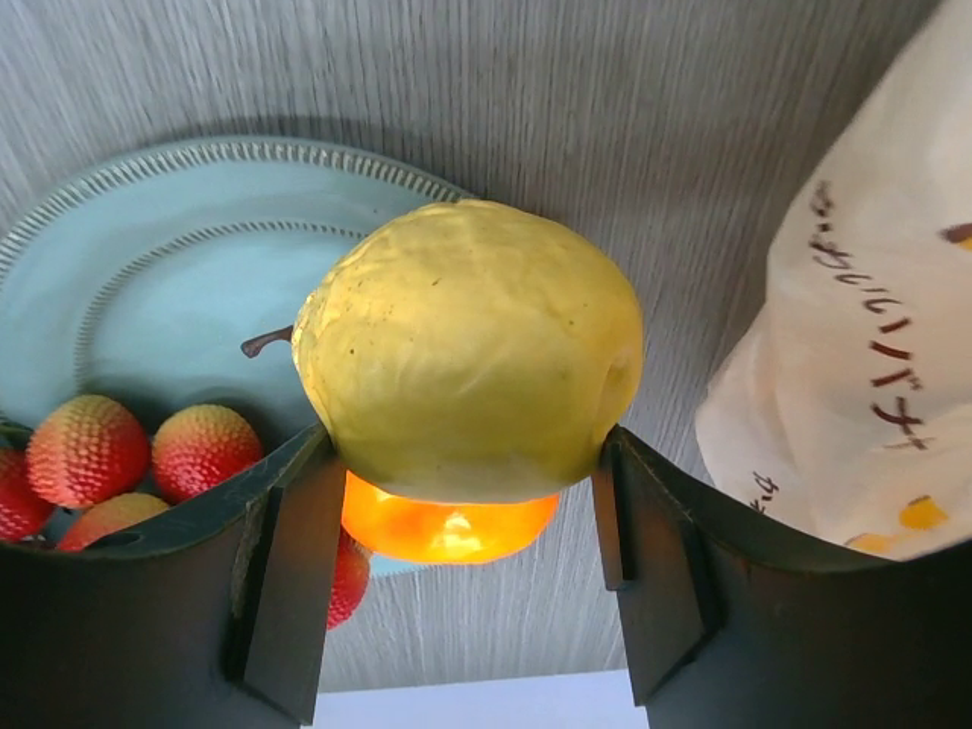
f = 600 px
Question: Please work out how wide the yellow apple at x=463, y=350 is. Reply in plain English.
Answer: 7.1cm wide.

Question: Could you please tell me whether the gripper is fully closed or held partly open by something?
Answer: The gripper is held partly open, with its jaws on either side of an object.

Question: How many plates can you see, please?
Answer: Just one plate.

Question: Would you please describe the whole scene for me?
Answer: A dark gripper holds a rounded yellow object above a grey surface with a fine wood-like grain. Beneath it are a light blue plate with a ridged rim, several bumpy red fruits and a shiny orange object. On the right is a pale bag-like item with dark writing on it.

